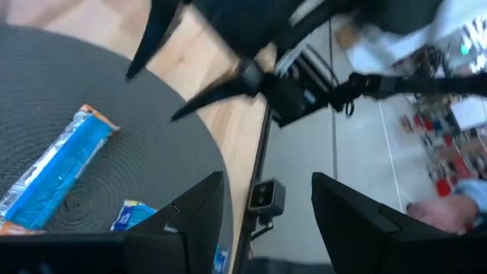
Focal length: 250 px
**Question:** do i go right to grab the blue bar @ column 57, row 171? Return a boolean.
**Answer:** false

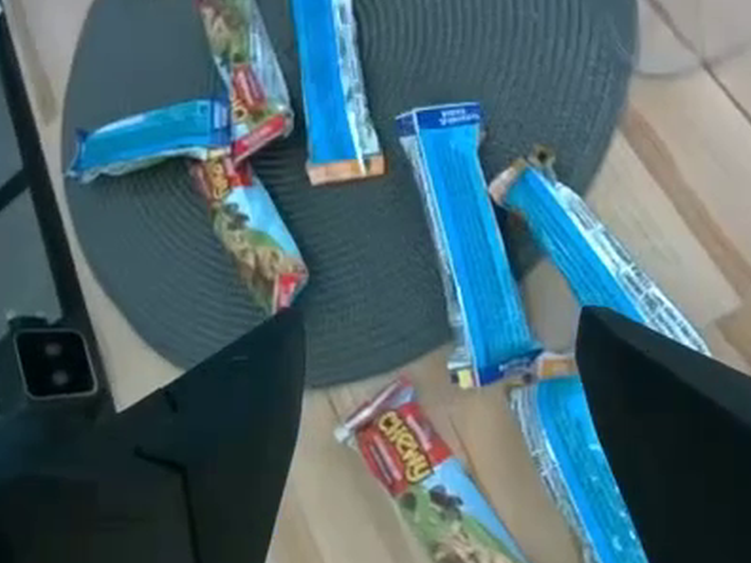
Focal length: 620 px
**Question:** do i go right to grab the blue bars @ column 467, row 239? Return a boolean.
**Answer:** true

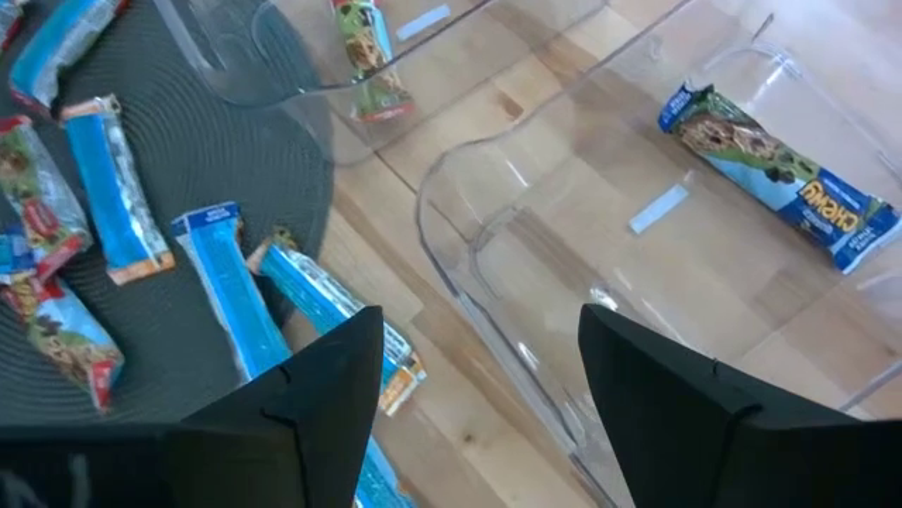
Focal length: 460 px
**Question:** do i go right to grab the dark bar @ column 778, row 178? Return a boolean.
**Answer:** true

